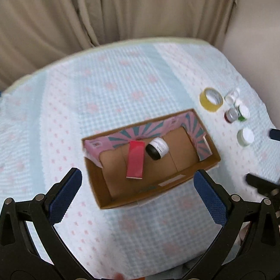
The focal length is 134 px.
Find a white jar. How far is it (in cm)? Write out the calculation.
Location: (157, 148)
Opposite edges: (149, 155), (165, 142)
Apparent span = √((165 - 149)² + (155 - 142)²) = 21 px
Actual span ≈ 5.5 cm
Depth = focal length × actual span / apparent span = 134 × 5.5 / 21 = 35.1 cm
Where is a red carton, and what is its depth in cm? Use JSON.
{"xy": [135, 160], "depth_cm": 32.9}
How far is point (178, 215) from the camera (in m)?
0.298
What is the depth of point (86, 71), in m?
0.496
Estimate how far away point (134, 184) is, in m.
0.332
